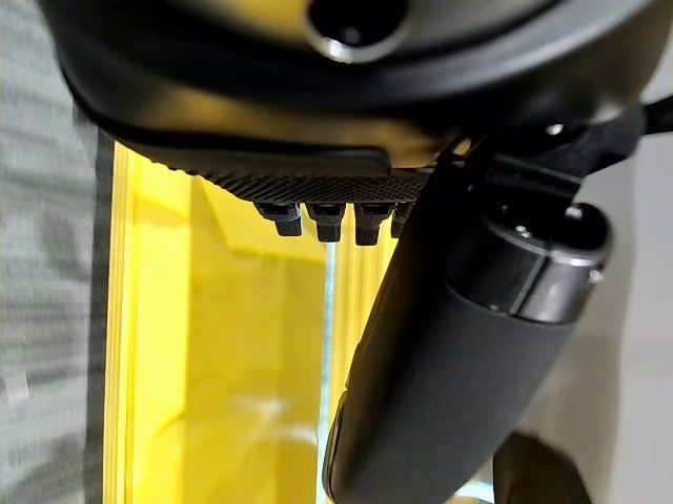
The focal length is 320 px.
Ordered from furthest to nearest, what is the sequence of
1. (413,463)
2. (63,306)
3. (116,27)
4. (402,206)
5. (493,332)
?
(63,306) → (402,206) → (413,463) → (493,332) → (116,27)

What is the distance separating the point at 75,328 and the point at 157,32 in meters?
0.685

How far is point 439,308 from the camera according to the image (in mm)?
63

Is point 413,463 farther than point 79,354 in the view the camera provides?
No

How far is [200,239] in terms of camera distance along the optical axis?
513 millimetres

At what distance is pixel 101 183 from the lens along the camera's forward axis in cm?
55.7

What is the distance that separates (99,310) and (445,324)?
691 mm

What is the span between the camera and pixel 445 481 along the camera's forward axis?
8.5 cm

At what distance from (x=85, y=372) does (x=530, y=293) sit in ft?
2.386

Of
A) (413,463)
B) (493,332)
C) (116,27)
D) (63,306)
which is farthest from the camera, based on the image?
(63,306)

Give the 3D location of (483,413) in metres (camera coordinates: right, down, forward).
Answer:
(0.030, 0.034, 0.072)

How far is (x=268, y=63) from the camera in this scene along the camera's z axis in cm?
4.4

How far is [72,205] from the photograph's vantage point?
20.76 inches

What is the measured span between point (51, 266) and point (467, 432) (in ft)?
2.212

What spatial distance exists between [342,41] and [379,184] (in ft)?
0.154

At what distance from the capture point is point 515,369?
0.066 m

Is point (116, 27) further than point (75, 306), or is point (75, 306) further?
point (75, 306)

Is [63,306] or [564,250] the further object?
[63,306]

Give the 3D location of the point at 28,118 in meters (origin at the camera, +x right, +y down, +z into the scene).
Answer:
(-0.490, -0.225, 0.469)

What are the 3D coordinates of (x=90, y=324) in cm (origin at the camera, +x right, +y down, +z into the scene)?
(-45.9, 10.5, 55.8)

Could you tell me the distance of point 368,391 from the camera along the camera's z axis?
0.081 m

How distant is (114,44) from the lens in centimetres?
4.2

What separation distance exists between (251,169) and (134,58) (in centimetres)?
2.9
